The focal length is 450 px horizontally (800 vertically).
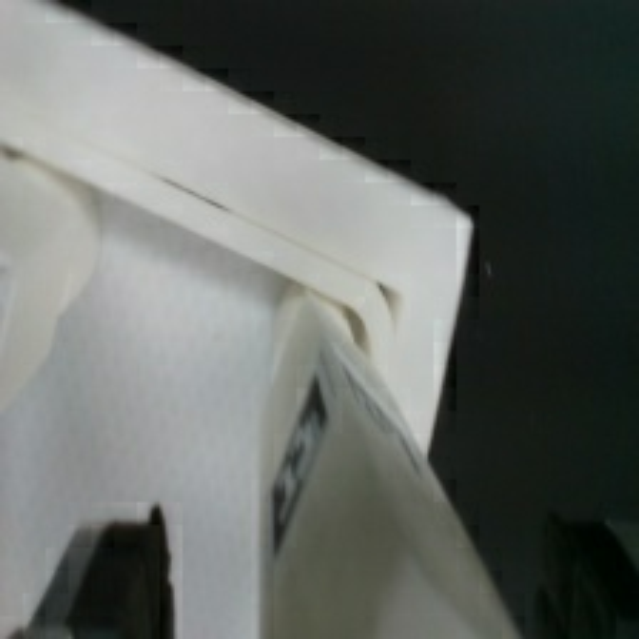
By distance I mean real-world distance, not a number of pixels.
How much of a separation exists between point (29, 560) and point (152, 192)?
119 millimetres

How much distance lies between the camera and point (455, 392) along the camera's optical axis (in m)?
0.202

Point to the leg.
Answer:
(358, 472)

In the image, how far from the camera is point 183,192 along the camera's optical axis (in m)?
0.150

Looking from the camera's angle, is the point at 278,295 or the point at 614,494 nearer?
the point at 278,295

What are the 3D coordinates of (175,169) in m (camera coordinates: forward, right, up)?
(0.150, -0.049, 0.027)

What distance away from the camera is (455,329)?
197mm

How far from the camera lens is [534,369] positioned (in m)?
0.203

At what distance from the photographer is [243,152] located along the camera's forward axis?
0.494ft

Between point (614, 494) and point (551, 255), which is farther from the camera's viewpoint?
point (614, 494)

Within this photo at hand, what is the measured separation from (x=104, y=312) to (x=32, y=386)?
3.5cm

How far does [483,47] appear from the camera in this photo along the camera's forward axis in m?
0.178

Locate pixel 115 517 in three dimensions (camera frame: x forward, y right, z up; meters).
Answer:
(0.195, -0.090, -0.049)

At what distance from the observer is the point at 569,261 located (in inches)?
7.72

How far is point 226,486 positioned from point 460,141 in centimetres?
12.9

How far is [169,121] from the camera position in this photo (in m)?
0.147

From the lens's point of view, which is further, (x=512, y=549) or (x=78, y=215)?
(x=512, y=549)

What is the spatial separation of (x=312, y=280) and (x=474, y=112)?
0.259ft
